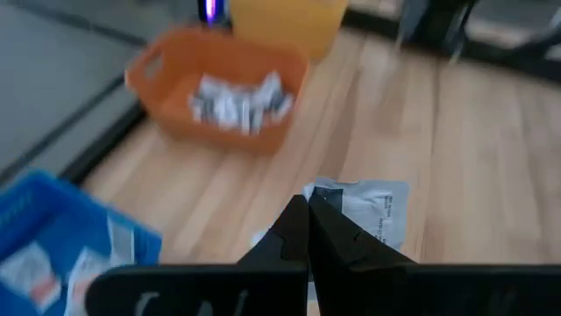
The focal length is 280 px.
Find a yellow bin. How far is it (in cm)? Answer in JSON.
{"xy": [299, 23], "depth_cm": 45.5}
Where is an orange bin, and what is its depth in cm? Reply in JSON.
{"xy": [194, 52], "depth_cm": 41.4}
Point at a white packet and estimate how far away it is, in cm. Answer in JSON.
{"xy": [28, 276], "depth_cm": 25.5}
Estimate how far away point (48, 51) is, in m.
1.772
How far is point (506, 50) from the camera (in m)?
0.513
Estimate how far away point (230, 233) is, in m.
0.303
